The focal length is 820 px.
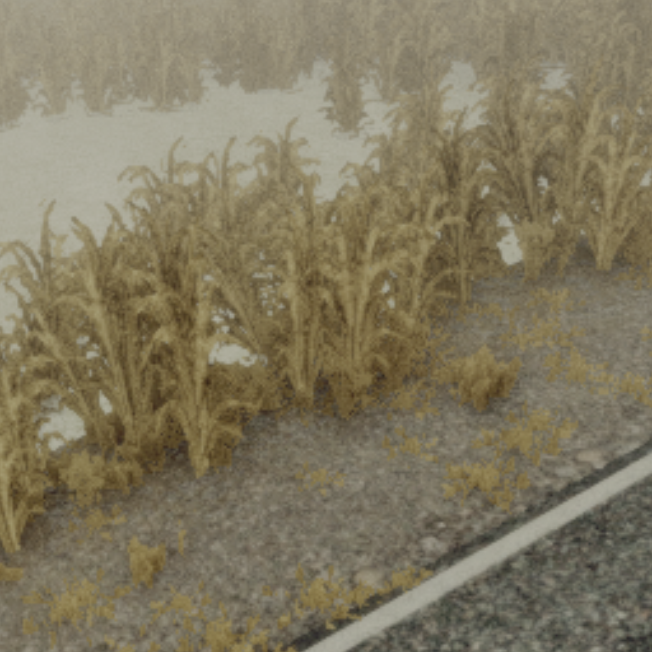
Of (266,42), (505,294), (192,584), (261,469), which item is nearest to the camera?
(192,584)

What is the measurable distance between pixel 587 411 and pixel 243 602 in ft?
12.3

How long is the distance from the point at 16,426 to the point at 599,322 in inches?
239

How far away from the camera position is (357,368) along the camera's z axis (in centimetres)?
744

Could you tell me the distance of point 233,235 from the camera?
956 cm

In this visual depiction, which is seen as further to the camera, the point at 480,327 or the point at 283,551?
the point at 480,327

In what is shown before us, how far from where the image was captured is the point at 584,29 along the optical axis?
1667cm

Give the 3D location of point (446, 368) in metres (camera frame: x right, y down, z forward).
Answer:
(1.06, 0.46, 8.00)

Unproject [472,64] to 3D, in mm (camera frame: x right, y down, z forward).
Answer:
(2673, -4959, 18398)

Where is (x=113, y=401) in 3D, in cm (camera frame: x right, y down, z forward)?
(-180, 64, 666)

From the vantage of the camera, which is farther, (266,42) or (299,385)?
(266,42)

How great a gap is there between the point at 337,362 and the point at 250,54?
40.4 feet

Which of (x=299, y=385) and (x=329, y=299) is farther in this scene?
(x=299, y=385)

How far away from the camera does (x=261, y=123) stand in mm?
17688

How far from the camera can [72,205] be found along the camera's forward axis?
14.6 metres

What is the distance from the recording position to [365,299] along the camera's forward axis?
23.9 feet

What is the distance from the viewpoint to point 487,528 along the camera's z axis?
6.23 metres

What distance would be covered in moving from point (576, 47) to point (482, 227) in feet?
33.6

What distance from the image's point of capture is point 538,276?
1009 centimetres

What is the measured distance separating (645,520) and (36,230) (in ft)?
35.2

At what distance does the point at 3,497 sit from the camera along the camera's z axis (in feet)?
18.4

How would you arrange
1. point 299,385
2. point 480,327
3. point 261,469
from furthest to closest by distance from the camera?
1. point 480,327
2. point 299,385
3. point 261,469

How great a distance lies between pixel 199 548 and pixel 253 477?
946mm
